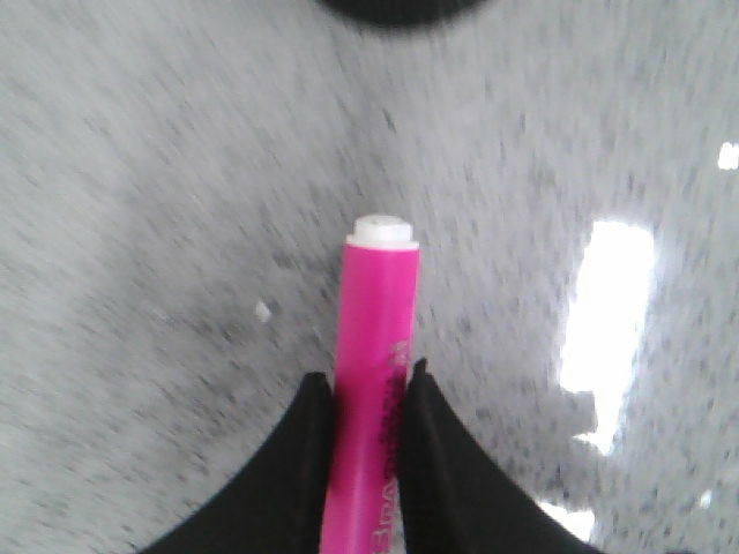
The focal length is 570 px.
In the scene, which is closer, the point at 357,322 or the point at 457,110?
the point at 357,322

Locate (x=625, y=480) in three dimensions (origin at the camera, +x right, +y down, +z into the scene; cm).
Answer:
(7.5, 6.7, 17.0)

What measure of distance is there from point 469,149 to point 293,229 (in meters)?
0.06

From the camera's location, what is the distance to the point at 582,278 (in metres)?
0.17

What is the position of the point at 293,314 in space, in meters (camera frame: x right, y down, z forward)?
(-0.025, 0.020, 0.187)

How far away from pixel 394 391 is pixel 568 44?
12.7 cm

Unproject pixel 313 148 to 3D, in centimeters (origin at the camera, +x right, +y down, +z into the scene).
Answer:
(-1.9, -3.5, 18.8)

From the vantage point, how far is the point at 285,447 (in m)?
0.08

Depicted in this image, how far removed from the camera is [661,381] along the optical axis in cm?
17.0

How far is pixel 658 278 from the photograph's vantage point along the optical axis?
0.17 meters

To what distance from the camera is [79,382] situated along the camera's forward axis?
0.20 metres

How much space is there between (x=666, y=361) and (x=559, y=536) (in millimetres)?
124

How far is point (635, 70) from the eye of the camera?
0.576 feet

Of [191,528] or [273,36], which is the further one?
[273,36]

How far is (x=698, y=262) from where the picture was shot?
6.72 inches

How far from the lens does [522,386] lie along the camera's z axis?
176 millimetres

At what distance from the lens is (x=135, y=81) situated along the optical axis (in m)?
0.20

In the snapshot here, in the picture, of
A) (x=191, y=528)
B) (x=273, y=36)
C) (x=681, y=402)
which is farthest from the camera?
(x=273, y=36)

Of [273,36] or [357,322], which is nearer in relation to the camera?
[357,322]

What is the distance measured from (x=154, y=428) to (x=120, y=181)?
8.4 cm

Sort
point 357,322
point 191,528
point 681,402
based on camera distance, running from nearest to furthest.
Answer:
1. point 191,528
2. point 357,322
3. point 681,402

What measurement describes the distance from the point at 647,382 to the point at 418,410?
0.347 ft

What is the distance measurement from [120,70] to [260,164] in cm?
6.0
